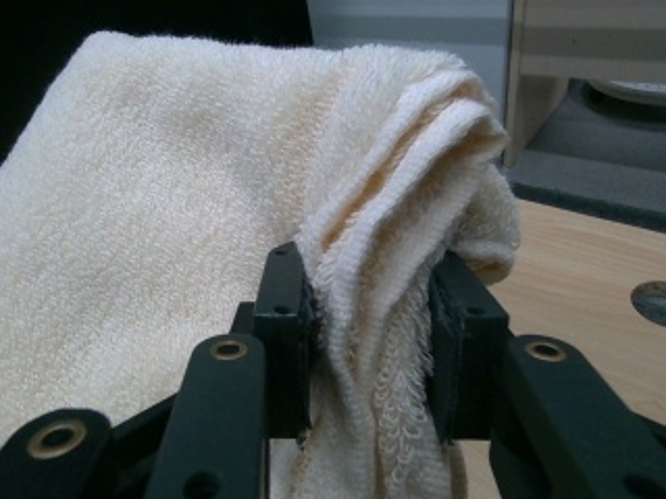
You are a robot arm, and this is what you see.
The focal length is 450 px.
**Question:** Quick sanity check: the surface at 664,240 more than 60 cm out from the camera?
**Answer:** no

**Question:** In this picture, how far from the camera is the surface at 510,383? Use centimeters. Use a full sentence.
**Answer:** The range from the camera to the surface at 510,383 is 6.8 cm.

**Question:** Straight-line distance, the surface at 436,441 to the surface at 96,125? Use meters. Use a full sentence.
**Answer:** Between the surface at 436,441 and the surface at 96,125, the distance is 0.112 m.

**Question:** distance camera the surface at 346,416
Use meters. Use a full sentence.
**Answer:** From where the picture was taken, the surface at 346,416 is about 0.083 m away.

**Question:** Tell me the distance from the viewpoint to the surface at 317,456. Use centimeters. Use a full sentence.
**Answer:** Measured from the camera, the surface at 317,456 is 8.6 cm away.

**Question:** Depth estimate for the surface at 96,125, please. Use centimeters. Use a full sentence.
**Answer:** The camera sees the surface at 96,125 at a depth of 11.8 cm.

